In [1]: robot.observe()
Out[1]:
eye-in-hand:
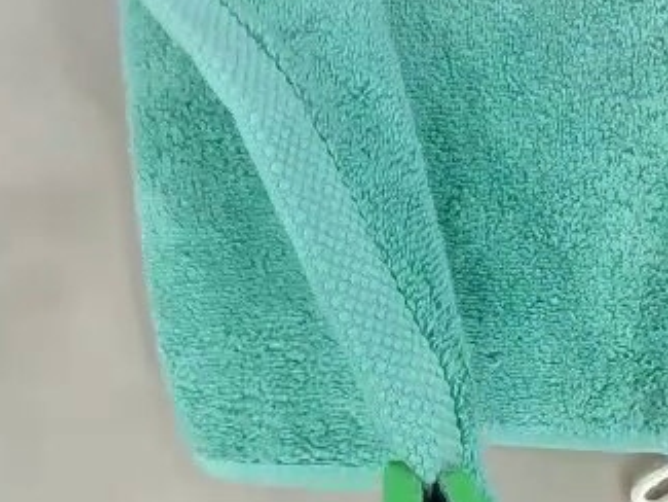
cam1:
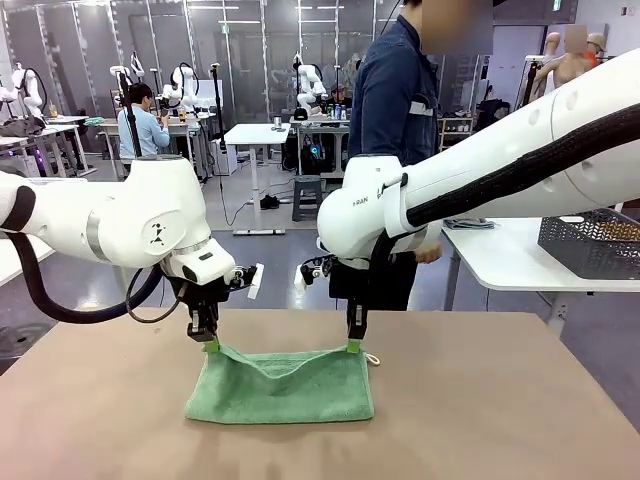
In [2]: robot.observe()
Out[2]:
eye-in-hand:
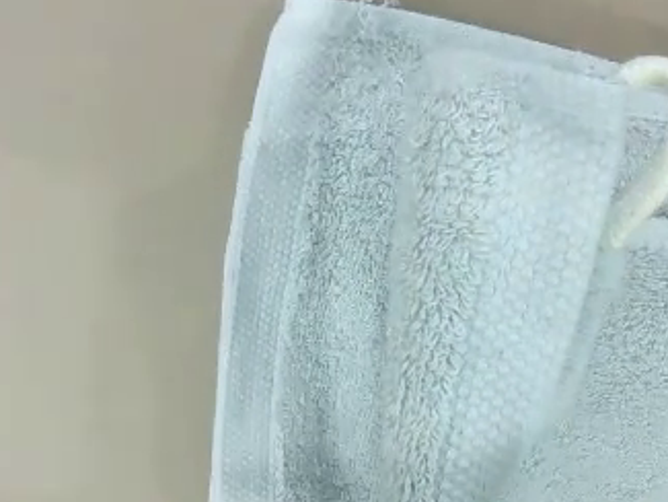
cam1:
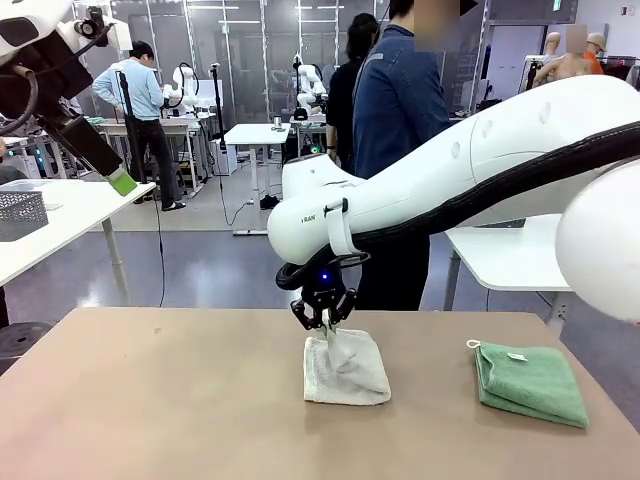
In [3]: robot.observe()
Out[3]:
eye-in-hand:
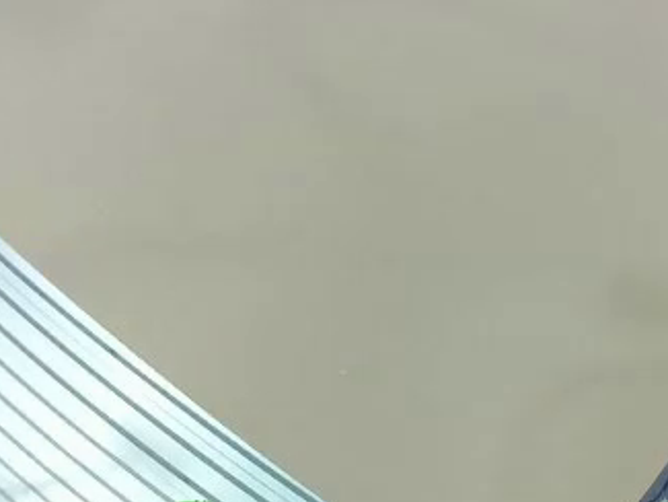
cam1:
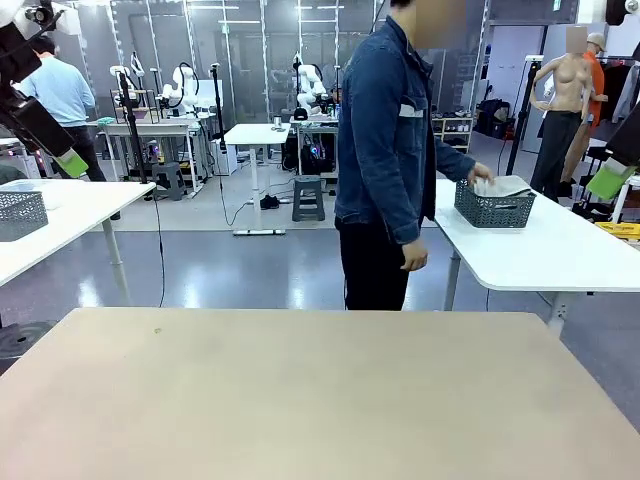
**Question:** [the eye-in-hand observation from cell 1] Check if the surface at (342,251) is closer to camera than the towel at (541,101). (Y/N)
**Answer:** Y

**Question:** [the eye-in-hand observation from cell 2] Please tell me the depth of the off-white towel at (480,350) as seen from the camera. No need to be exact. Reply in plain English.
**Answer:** The off-white towel at (480,350) has a depth from the camera of 125 millimeters.

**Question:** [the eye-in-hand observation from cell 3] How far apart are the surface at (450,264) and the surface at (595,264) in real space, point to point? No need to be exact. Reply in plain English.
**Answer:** The estimated distance from the surface at (595,264) to the surface at (450,264) is 122 millimeters.

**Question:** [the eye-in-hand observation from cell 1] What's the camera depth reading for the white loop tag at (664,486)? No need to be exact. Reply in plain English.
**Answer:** Seen from the camera, the white loop tag at (664,486) lies at a depth of 236 millimeters.

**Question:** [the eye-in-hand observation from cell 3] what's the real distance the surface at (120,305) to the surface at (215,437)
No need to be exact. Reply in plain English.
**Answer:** The straight-line distance between the surface at (120,305) and the surface at (215,437) is 197 millimeters.

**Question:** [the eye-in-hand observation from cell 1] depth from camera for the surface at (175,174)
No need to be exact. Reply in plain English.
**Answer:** The distance from the camera to the surface at (175,174) comes out to 218 millimeters.

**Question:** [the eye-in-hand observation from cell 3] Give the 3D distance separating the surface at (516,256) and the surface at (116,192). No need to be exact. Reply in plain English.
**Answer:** Straight-line distance, the surface at (516,256) to the surface at (116,192): 342 millimeters.

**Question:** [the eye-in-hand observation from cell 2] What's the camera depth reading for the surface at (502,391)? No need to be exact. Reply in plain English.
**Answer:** As far as I can tell, the surface at (502,391) is 126 millimeters from the camera.

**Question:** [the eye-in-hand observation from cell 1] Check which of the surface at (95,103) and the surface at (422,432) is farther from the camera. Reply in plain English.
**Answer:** As for the surface at (95,103) and the surface at (422,432), the farther away is the surface at (95,103).

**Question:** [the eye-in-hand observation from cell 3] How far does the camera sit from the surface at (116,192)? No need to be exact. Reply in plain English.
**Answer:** The picture puts the surface at (116,192) at a depth of 619 millimeters.

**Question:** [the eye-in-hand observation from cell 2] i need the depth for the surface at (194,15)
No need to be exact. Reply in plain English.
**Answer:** Seen from the camera, the surface at (194,15) lies at a depth of 194 millimeters.

